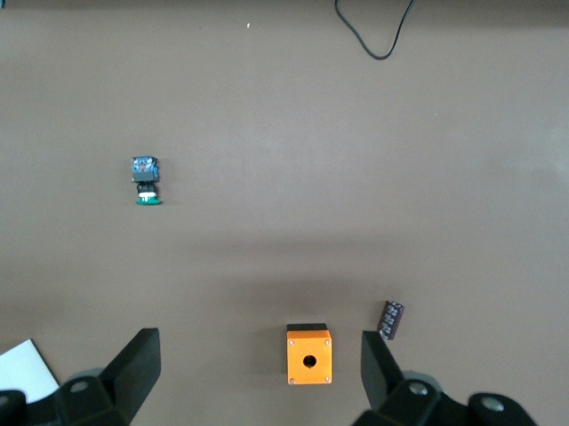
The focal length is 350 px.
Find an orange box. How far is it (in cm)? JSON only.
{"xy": [308, 341], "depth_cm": 55.9}
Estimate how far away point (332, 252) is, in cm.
60.8
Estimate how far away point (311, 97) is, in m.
0.586
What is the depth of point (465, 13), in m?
0.580
